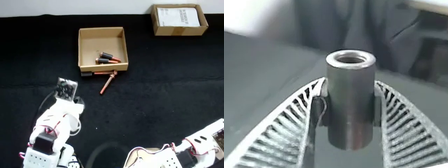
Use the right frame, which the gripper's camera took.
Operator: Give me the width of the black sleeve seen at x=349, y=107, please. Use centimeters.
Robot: 1.9 centimeters.
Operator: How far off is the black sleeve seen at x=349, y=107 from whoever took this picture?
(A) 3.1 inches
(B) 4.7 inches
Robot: (B)
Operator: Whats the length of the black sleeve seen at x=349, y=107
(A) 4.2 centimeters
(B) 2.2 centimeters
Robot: (A)
